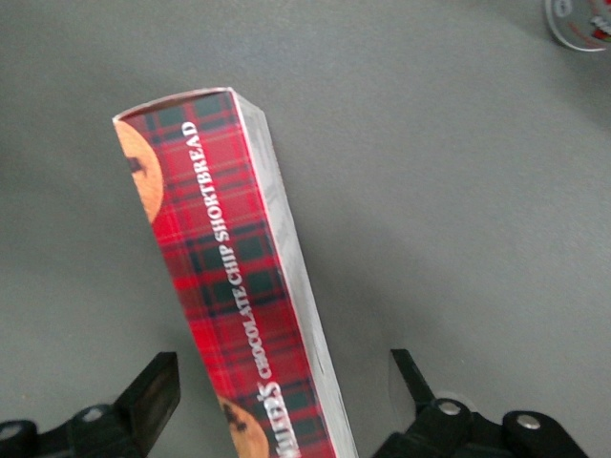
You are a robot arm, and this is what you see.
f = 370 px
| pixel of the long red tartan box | [224, 259] |
